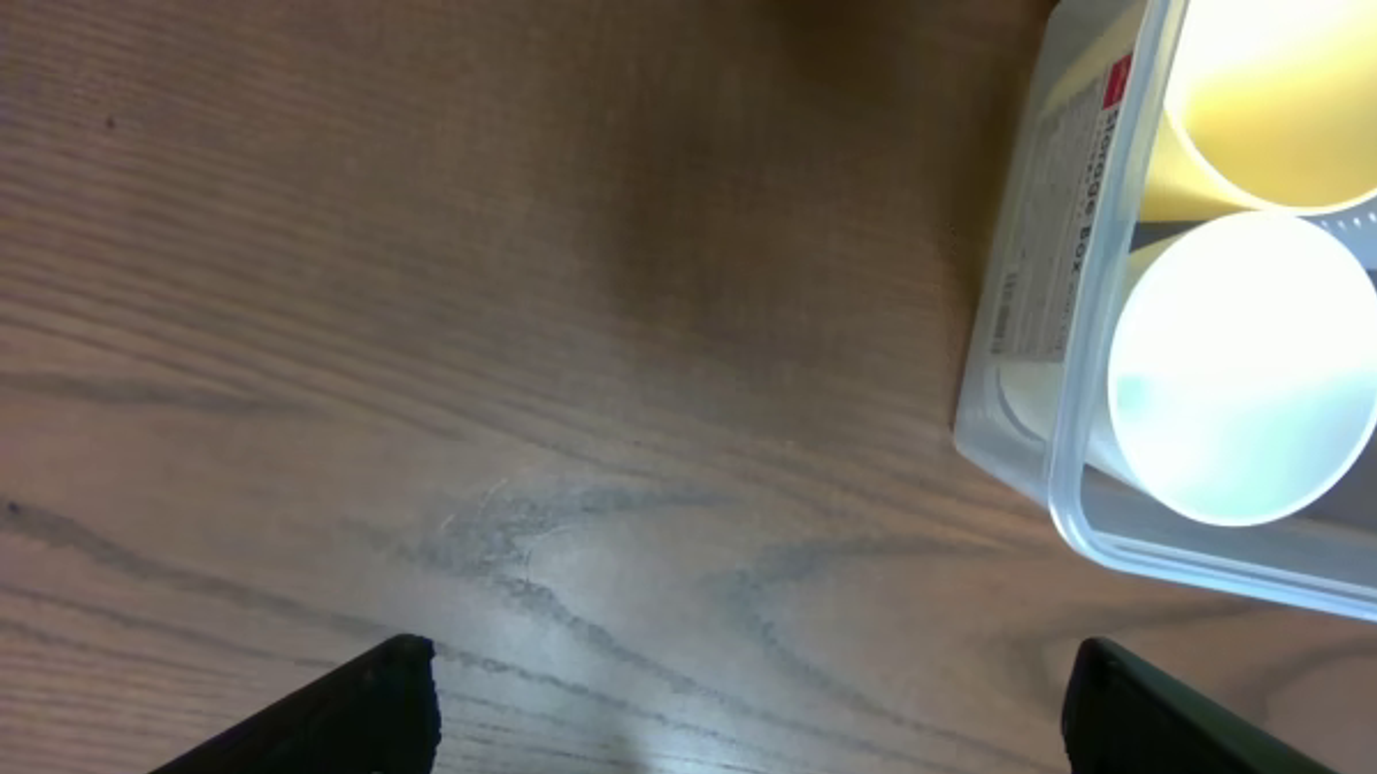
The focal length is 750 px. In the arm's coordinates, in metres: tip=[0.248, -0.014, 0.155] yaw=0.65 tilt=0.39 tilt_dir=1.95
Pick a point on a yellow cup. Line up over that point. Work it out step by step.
Yellow cup: pixel (1311, 93)
Going straight down, the gripper lands at: (684, 481)
Error right in the image ≈ 0.164 m
Error up in the image ≈ 0.117 m
Image right, in the arm's axes = (cos(yaw), sin(yaw)) = (cos(0.65), sin(0.65)) = (0.796, 0.605)
Image up, in the arm's axes = (-sin(yaw), cos(yaw)) = (-0.605, 0.796)
Move = error right × image right + error up × image up = 0.164 × (0.796, 0.605) + 0.117 × (-0.605, 0.796) = (0.060, 0.192) m
New position = tip + move = (0.248, -0.014) + (0.060, 0.192) = (0.308, 0.178) m
Distance to move = √(0.060² + 0.192²) = 0.201 m
Lined up before the move (within 0.02 m)? 0.201 ≥ 0.02, so no
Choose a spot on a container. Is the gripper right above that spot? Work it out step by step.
Container: pixel (1366, 554)
Going straight down, the gripper lands at: (684, 481)
Error right in the image ≈ 0.270 m
Error up in the image ≈ -0.030 m
Image right, in the arm's axes = (cos(yaw), sin(yaw)) = (cos(0.65), sin(0.65)) = (0.796, 0.605)
Image up, in the arm's axes = (-sin(yaw), cos(yaw)) = (-0.605, 0.796)
Move = error right × image right + error up × image up = 0.270 × (0.796, 0.605) + (-0.030) × (-0.605, 0.796) = (0.233, 0.139) m
New position = tip + move = (0.248, -0.014) + (0.233, 0.139) = (0.481, 0.125) m
Distance to move = √(0.233² + 0.139²) = 0.271 m
Lined up (within 0.02 m)? 0.271 ≥ 0.02, so no
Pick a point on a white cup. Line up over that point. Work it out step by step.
White cup: pixel (1249, 354)
Going straight down, the gripper lands at: (684, 481)
Error right in the image ≈ 0.141 m
Error up in the image ≈ 0.046 m
Image right, in the arm's axes = (cos(yaw), sin(yaw)) = (cos(0.65), sin(0.65)) = (0.796, 0.605)
Image up, in the arm's axes = (-sin(yaw), cos(yaw)) = (-0.605, 0.796)
Move = error right × image right + error up × image up = 0.141 × (0.796, 0.605) + 0.046 × (-0.605, 0.796) = (0.084, 0.122) m
New position = tip + move = (0.248, -0.014) + (0.084, 0.122) = (0.332, 0.108) m
Distance to move = √(0.084² + 0.122²) = 0.148 m
Lined up before the move (within 0.02 m)? 0.148 ≥ 0.02, so no
